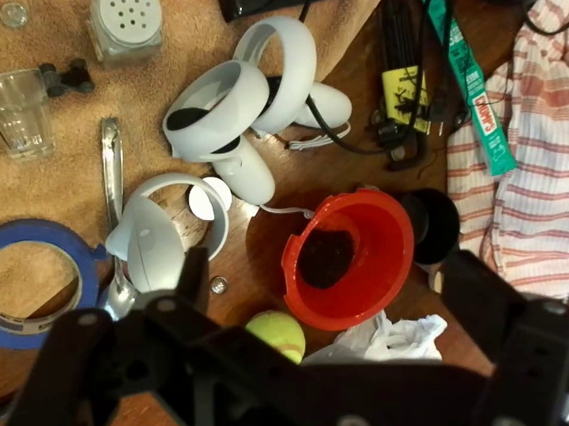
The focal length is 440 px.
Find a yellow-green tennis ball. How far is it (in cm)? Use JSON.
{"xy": [271, 326], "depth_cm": 43.2}
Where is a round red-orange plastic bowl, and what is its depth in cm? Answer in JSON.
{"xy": [365, 212], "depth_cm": 44.8}
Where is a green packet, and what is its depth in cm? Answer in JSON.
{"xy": [500, 160], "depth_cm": 50.9}
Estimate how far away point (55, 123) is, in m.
0.37
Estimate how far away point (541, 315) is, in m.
0.10
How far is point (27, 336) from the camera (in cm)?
37.2
